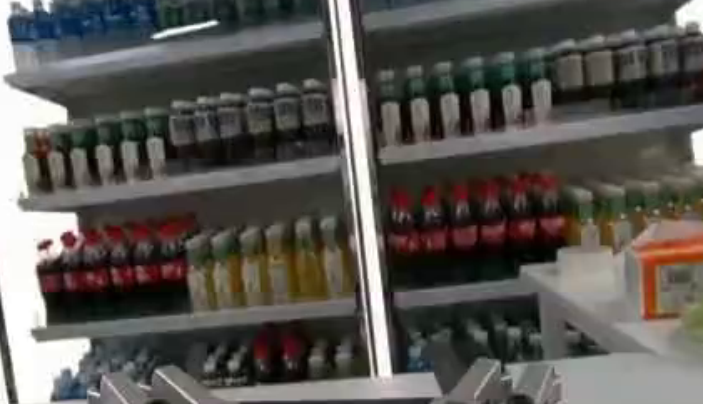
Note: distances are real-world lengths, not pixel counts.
[request] Please compute the straight-line distance between the point at 219,206 and the point at 229,126. Reply in plain English.
[reply] Somewhere around 0.37 m.
[request] Which is nearer in depth, the point at 229,126 or the point at 593,326? Reply in plain English.
[reply] Closer: the point at 593,326
[request] Who is nearer to the camera, the point at 219,206 or the point at 443,95? Reply in plain English.
[reply] The point at 443,95 is the nearer one.
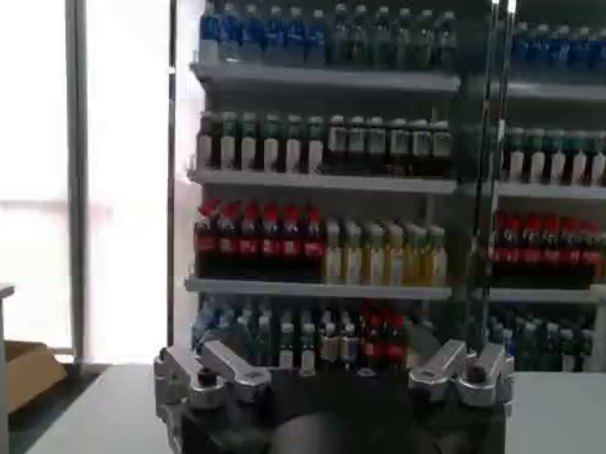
[request] Please compute the straight-line distance between the point at 216,232 and the point at 311,343. Reply in plain English.
[reply] Somewhere around 0.49 m.
[request] Which is nearer in depth, the point at 312,204 or the point at 221,141? Reply in plain English.
[reply] Closer: the point at 221,141
[request] Who is nearer to the camera, the point at 253,133 or the point at 85,183? Reply in plain English.
[reply] The point at 253,133 is the nearer one.
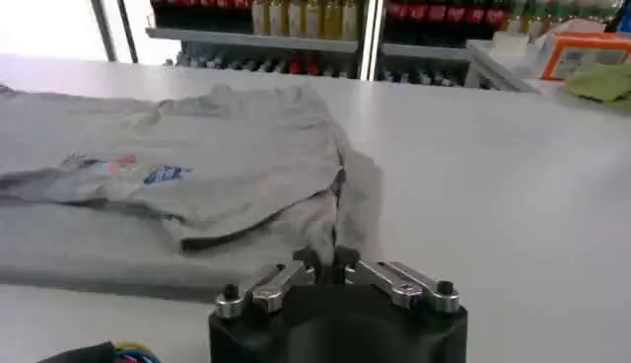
[request] Please compute the straight-line distance between the point at 396,35 and the point at 587,292. Reply in plain English.
[reply] Somewhere around 1.25 m.
[request] Which is nearer in depth, the point at 33,42 or the point at 396,35? Reply in plain English.
[reply] Closer: the point at 396,35
[request] Who is nearer to the camera, the point at 436,131 or the point at 208,239? Reply in plain English.
[reply] The point at 208,239 is the nearer one.
